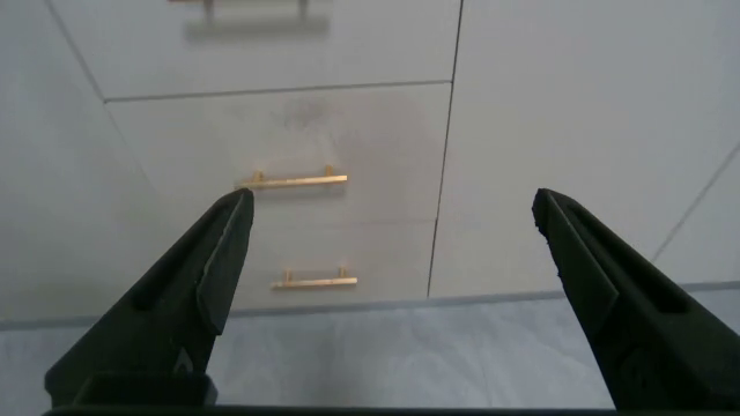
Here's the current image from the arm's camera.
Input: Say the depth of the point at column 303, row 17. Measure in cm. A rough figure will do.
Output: Approximately 38 cm.
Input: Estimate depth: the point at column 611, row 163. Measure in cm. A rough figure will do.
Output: It's 55 cm away.
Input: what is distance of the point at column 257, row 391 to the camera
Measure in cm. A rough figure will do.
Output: I'd estimate 71 cm.
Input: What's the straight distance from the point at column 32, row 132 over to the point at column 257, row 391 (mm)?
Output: Approximately 545 mm.
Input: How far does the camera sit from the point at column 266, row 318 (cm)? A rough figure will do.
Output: That's 80 cm.
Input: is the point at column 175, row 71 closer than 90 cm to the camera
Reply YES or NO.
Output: YES
